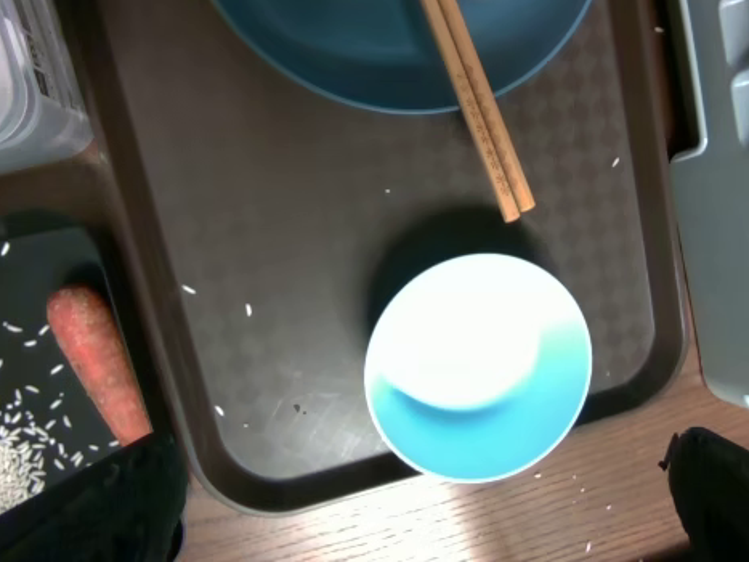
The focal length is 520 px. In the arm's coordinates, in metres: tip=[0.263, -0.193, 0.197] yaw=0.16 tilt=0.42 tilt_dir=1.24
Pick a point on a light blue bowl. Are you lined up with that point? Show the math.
Light blue bowl: at (477, 443)
Going straight down, the gripper lands at: (345, 301)
Gap right in the image ≈ 0.071 m
Gap up in the image ≈ -0.078 m
Image right, in the arm's axes = (cos(yaw), sin(yaw)) = (cos(0.16), sin(0.16)) = (0.987, 0.159)
Image up, in the arm's axes = (-sin(yaw), cos(yaw)) = (-0.159, 0.987)
Move = gap right × image right + gap up × image up = 0.071 × (0.987, 0.159) + (-0.078) × (-0.159, 0.987) = (0.082, -0.066) m
Goal = tip + move = (0.263, -0.193) + (0.082, -0.066) = (0.345, -0.259) m
Distance to move = √(0.082² + (-0.066)²) = 0.105 m
Lined up (within 0.02 m)? 0.105 ≥ 0.02, so no
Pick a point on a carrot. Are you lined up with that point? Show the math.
Carrot: at (82, 321)
Going straight down, the gripper lands at: (345, 301)
Gap right in the image ≈ -0.126 m
Gap up in the image ≈ -0.004 m
Image right, in the arm's axes = (cos(yaw), sin(yaw)) = (cos(0.16), sin(0.16)) = (0.987, 0.159)
Image up, in the arm's axes = (-sin(yaw), cos(yaw)) = (-0.159, 0.987)
Move = gap right × image right + gap up × image up = -0.126 × (0.987, 0.159) + (-0.004) × (-0.159, 0.987) = (-0.124, -0.024) m
Goal = tip + move = (0.263, -0.193) + (-0.124, -0.024) = (0.139, -0.217) m
Distance to move = √((-0.124)² + (-0.024)²) = 0.126 m
Lined up (within 0.02 m)? 0.126 ≥ 0.02, so no
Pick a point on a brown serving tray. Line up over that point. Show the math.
Brown serving tray: at (299, 198)
Going straight down, the gripper lands at: (345, 301)
Gap right in the image ≈ -0.025 m
Gap up in the image ≈ 0.057 m
Image right, in the arm's axes = (cos(yaw), sin(yaw)) = (cos(0.16), sin(0.16)) = (0.987, 0.159)
Image up, in the arm's axes = (-sin(yaw), cos(yaw)) = (-0.159, 0.987)
Move = gap right × image right + gap up × image up = -0.025 × (0.987, 0.159) + 0.057 × (-0.159, 0.987) = (-0.034, 0.052) m
Goal = tip + move = (0.263, -0.193) + (-0.034, 0.052) = (0.229, -0.141) m
Distance to move = √((-0.034)² + 0.052²) = 0.062 m
Lined up to begin with (within 0.02 m)? 0.062 ≥ 0.02, so no
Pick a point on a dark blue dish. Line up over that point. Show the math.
Dark blue dish: at (342, 34)
Going straight down, the gripper lands at: (345, 301)
Gap right in the image ≈ -0.002 m
Gap up in the image ≈ 0.143 m
Image right, in the arm's axes = (cos(yaw), sin(yaw)) = (cos(0.16), sin(0.16)) = (0.987, 0.159)
Image up, in the arm's axes = (-sin(yaw), cos(yaw)) = (-0.159, 0.987)
Move = gap right × image right + gap up × image up = -0.002 × (0.987, 0.159) + 0.143 × (-0.159, 0.987) = (-0.025, 0.141) m
Goal = tip + move = (0.263, -0.193) + (-0.025, 0.141) = (0.238, -0.052) m
Distance to move = √((-0.025)² + 0.141²) = 0.143 m
Lined up to begin with (within 0.02 m)? 0.143 ≥ 0.02, so no
